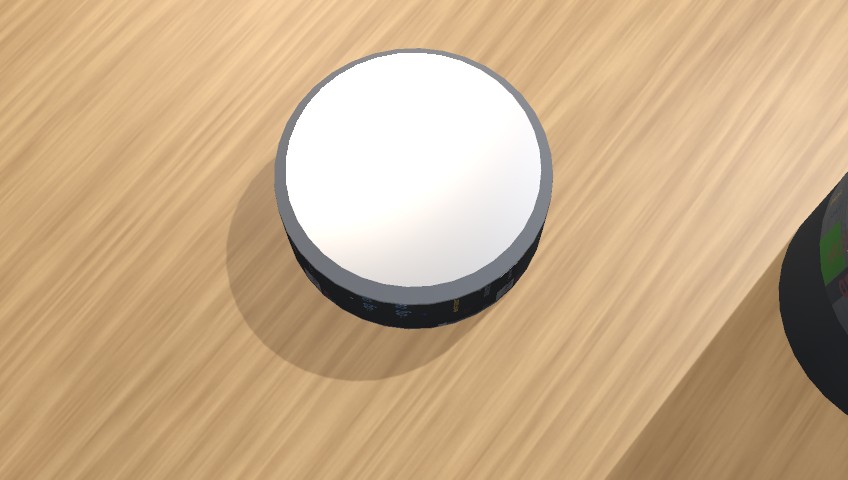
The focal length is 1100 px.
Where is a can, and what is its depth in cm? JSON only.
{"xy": [413, 187], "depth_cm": 32.8}
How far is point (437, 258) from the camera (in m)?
0.320
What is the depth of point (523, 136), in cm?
33.4
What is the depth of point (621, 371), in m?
0.344
